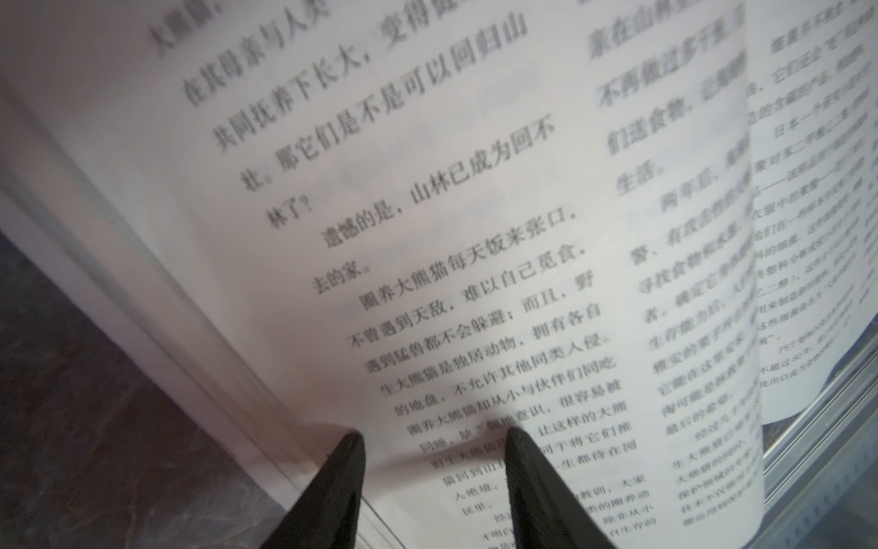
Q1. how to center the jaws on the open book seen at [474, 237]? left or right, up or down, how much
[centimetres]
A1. 0.8 centimetres to the right / 6.4 centimetres up

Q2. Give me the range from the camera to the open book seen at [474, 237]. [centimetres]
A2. 6.9 centimetres

